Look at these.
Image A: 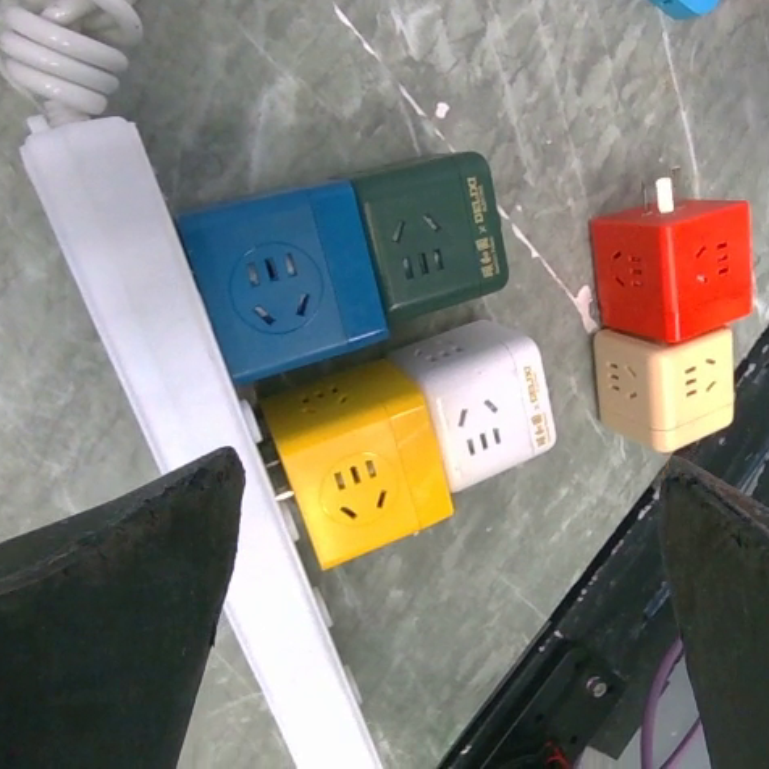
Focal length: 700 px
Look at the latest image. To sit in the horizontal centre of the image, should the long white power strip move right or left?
right
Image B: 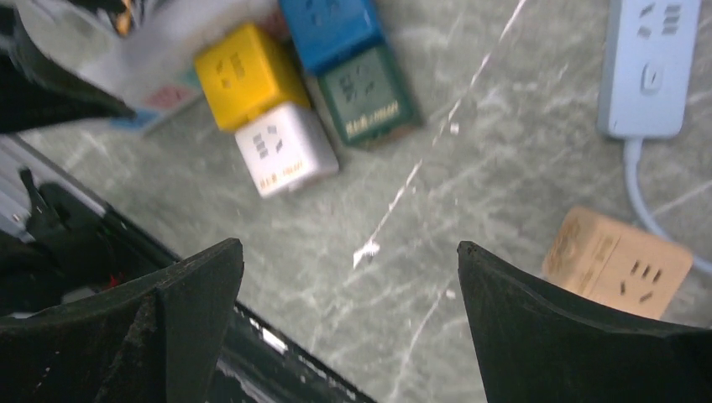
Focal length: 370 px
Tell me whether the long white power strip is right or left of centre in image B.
right
